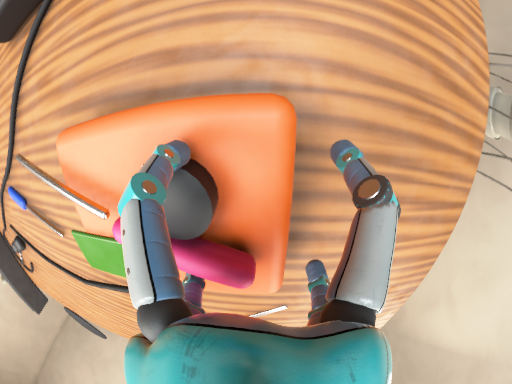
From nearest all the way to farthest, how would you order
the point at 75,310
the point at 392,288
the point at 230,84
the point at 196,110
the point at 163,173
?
the point at 163,173, the point at 196,110, the point at 230,84, the point at 392,288, the point at 75,310

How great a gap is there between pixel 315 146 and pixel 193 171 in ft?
0.351

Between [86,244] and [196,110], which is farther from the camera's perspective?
[86,244]

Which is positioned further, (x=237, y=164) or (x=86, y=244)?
(x=86, y=244)

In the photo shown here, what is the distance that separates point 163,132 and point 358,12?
18.7 cm

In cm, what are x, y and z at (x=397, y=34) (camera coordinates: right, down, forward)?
(13.1, -14.5, 10.2)

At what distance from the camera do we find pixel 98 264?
16.6 cm

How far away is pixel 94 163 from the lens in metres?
0.114

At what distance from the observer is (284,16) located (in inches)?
4.29

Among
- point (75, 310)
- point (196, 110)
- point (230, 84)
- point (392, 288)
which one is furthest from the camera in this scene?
point (75, 310)

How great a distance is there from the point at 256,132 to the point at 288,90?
66 mm

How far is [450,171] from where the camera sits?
15.8 centimetres

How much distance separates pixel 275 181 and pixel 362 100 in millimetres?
110

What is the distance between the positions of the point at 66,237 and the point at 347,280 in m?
0.448

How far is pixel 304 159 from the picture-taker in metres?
0.165

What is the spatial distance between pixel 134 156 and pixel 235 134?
0.071 metres

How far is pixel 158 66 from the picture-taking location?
12.9 centimetres

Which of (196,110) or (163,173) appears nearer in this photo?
(163,173)

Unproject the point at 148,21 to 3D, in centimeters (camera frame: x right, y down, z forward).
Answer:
(-9.7, -15.4, 10.7)

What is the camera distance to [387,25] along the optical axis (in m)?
0.100

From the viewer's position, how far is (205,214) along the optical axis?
10.7 cm

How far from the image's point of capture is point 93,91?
0.135m

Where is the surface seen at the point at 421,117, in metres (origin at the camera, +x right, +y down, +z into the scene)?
(0.168, -0.076, 0.136)
